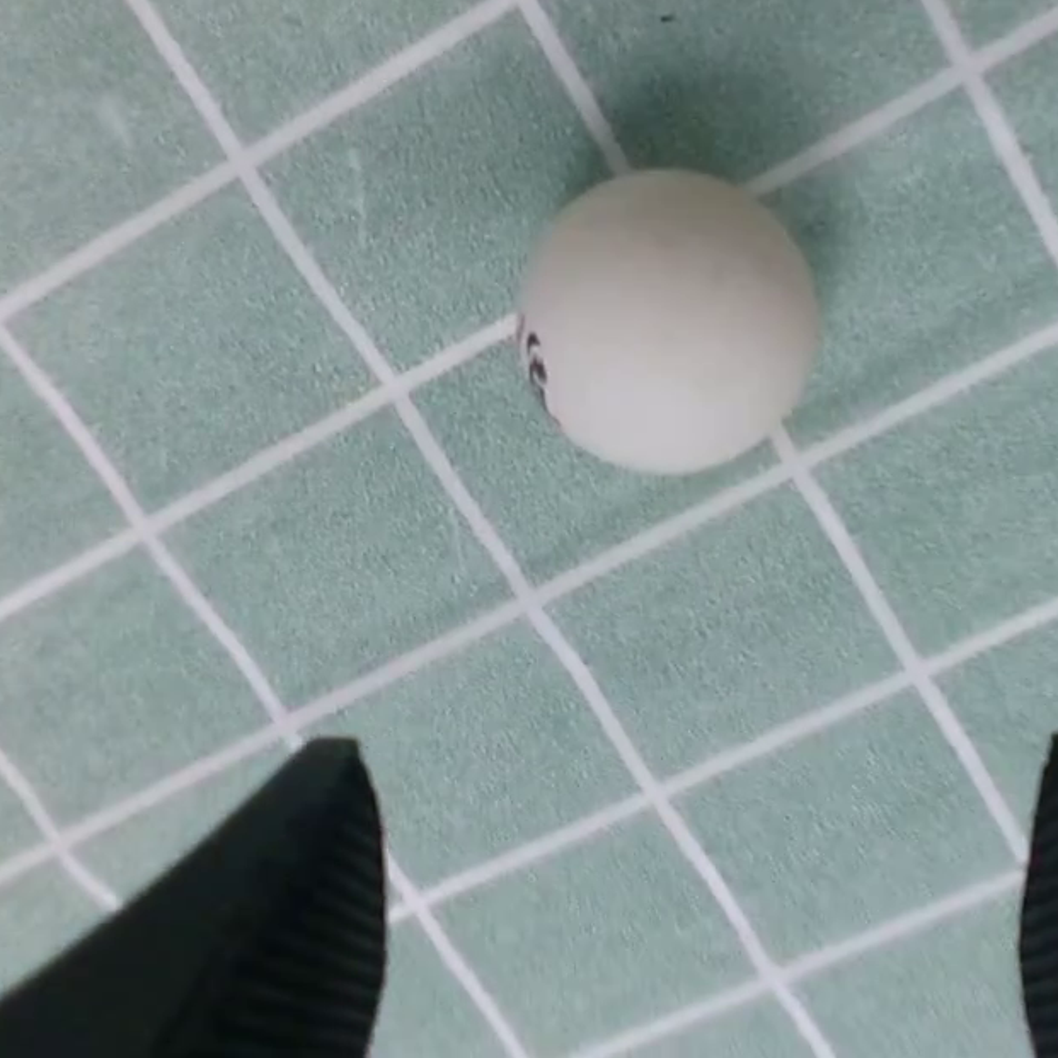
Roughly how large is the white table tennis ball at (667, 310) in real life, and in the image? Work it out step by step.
True span ≈ 3.8 cm
Edge pixels: (667, 171), (667, 472)
Span in pixels = 472 − 171 = 301 px
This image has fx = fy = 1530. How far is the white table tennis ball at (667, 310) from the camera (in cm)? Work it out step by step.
Depth = focal length × true span ÷ span in pixels = 1530 × 3.8 ÷ 301 = 19.3 cm
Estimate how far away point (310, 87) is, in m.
0.218
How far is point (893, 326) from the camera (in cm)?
22.0
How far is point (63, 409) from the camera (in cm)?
23.8
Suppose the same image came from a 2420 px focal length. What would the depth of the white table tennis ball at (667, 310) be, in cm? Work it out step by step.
Depth = focal length × true span ÷ span in pixels = 2420 × 3.8 ÷ 301 = 30.6 cm
